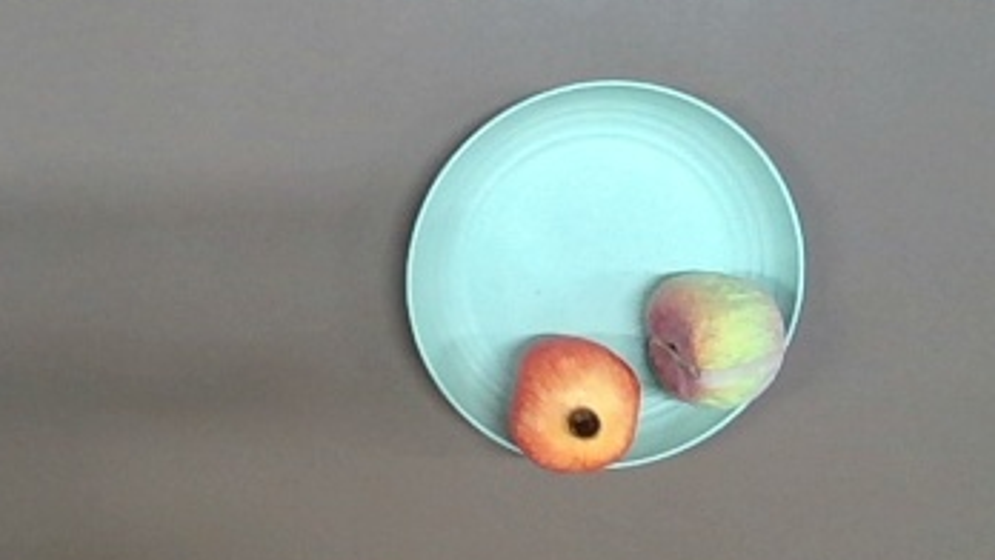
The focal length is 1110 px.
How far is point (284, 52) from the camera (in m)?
0.621
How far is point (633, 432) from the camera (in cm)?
60.5
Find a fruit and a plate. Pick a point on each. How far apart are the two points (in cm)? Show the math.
Fruit: at (578, 390), depth ≈ 59.5 cm
Plate: at (596, 190), depth ≈ 63.3 cm
Difference in the image plane ≈ 11.2 cm
Depth difference = 63.3 - 59.5 = 3.8 cm
Distance = sqrt(difference in the image plane^2 + depth difference^2) = sqrt(11.2^2 + 3.8^2) = 11.8 cm
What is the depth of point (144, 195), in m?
0.640
